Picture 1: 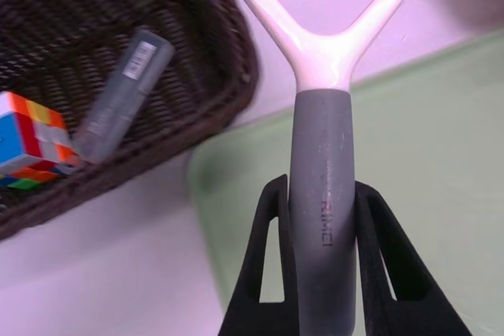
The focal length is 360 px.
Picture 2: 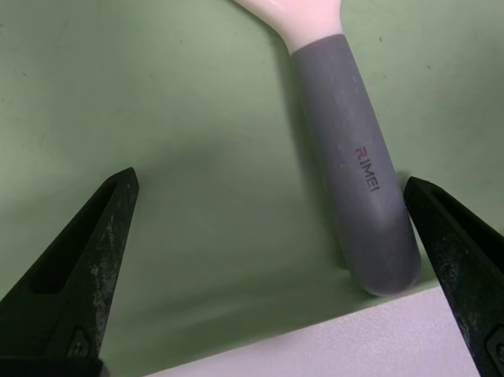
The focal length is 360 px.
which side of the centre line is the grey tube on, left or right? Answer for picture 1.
left
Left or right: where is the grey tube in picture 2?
right
